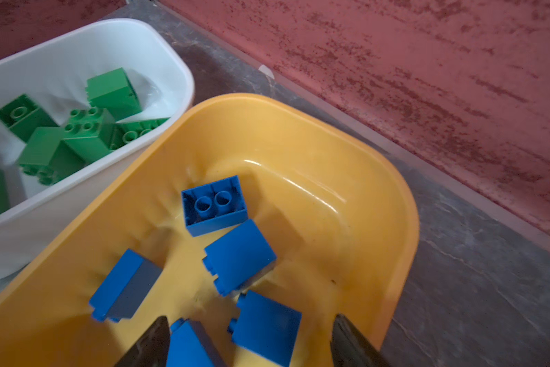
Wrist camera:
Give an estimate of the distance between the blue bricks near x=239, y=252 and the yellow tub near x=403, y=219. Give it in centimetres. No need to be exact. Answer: 10cm
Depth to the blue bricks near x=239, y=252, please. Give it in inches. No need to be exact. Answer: 6in
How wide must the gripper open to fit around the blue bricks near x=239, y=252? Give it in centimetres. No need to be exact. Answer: 4cm
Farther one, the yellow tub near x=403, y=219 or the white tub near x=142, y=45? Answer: The white tub
